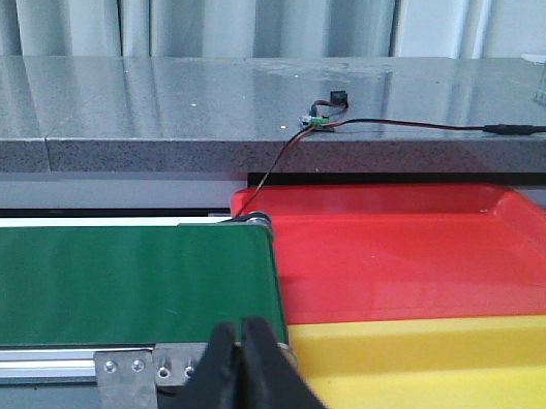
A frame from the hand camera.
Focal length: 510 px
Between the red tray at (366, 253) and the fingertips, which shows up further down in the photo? In the photo, the fingertips appear further down.
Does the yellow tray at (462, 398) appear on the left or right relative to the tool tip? From what I can see, right.
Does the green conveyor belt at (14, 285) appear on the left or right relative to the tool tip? From what I can see, left.
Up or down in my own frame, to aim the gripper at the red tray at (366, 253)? Move the gripper down.
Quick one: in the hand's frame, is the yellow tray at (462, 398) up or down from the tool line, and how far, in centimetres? Move the gripper 16.0 centimetres down.
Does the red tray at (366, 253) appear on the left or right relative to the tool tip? From what I can see, right.
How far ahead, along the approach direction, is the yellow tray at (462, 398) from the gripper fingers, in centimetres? About 18.3 centimetres, forward only.
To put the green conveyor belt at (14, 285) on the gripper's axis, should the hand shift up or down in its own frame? Shift down.
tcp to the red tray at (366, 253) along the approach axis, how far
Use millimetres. The red tray at (366, 253): 378 millimetres.
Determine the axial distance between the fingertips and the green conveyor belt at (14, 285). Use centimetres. 20.7 centimetres in the pointing direction.
